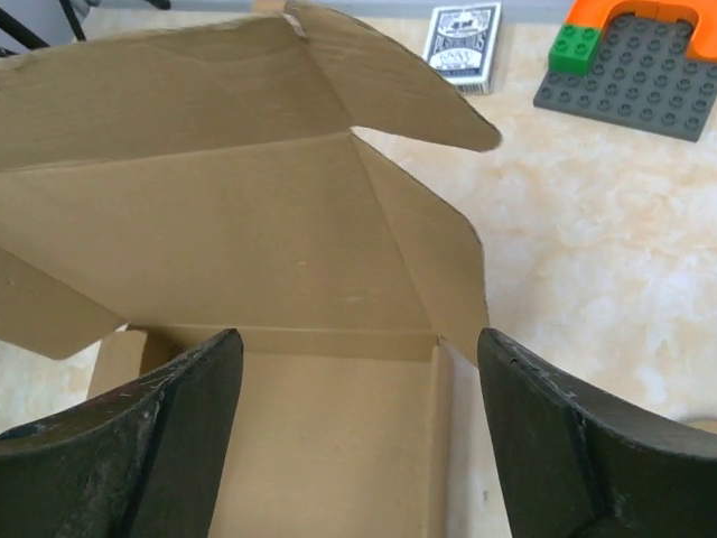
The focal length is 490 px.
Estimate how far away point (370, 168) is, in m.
0.180
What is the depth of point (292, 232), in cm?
23.1
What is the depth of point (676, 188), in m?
0.356
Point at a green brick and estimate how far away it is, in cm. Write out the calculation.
Position in the image: (573, 55)
Opposite edges: (553, 45), (595, 52)
Size in the image = sqrt((595 - 553)**2 + (52 - 45)**2) = 43 px
Actual size ~ 3.3 cm
Depth = focal length * actual size / size in the image = 490 * 3.3 / 43 = 37.6 cm
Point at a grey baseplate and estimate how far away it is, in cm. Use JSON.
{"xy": [648, 90], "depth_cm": 38.0}
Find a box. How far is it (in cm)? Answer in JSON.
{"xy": [147, 187], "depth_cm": 21.5}
